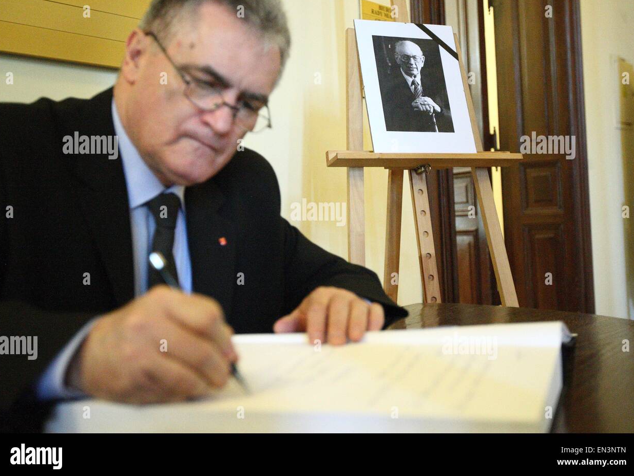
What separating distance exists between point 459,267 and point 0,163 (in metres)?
2.60

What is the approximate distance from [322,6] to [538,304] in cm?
173

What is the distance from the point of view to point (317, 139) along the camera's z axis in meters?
1.91

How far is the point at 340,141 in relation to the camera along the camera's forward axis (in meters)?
2.01

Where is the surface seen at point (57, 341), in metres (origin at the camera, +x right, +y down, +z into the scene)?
(-0.15, 0.06, 0.33)

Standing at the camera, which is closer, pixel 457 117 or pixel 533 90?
pixel 457 117

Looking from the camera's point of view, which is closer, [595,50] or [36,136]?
[36,136]

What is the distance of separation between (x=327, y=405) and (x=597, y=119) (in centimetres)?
274

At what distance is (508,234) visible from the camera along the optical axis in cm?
282

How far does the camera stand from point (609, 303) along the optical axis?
2.64m

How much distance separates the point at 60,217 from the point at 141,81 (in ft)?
0.58

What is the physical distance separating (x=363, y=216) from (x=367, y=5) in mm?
907

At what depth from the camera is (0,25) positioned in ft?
1.85

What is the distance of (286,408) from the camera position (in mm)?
318

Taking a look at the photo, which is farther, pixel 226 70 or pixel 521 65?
pixel 521 65

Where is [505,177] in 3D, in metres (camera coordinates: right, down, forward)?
(0.96, -0.31, 2.83)

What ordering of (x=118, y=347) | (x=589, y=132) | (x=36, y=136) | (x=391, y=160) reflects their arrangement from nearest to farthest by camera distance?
(x=118, y=347) → (x=36, y=136) → (x=391, y=160) → (x=589, y=132)

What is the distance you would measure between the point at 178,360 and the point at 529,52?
2792 millimetres

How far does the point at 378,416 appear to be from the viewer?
0.32m

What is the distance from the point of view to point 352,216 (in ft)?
5.08

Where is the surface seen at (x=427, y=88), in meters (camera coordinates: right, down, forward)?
(0.34, -0.46, 1.70)

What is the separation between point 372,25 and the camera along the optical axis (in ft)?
5.54

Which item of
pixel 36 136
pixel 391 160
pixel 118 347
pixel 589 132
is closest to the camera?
pixel 118 347
